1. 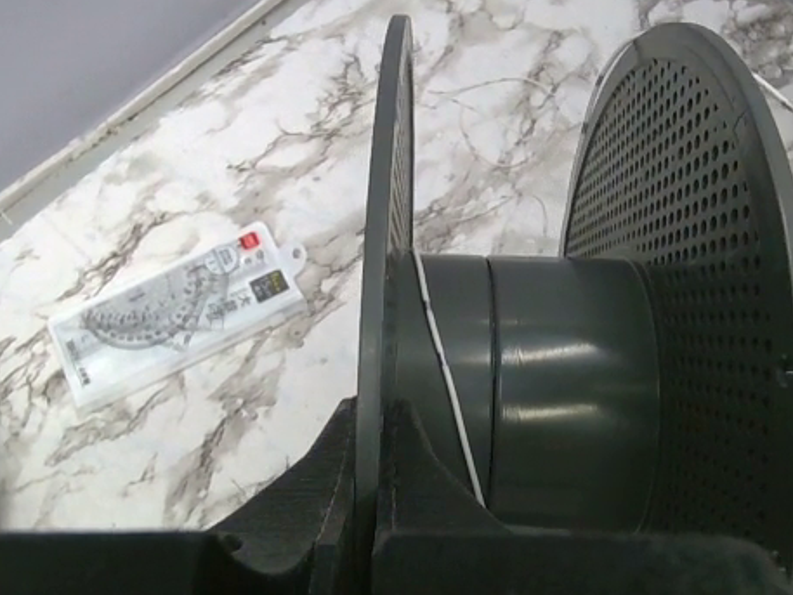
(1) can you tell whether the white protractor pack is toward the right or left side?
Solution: left
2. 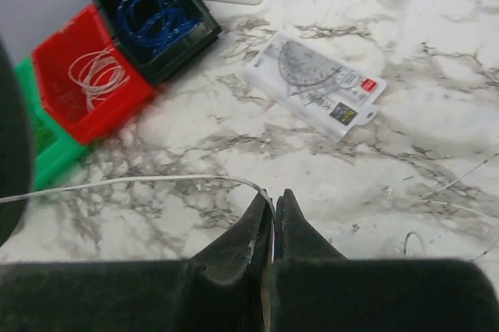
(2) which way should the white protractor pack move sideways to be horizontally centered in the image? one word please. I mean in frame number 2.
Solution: left
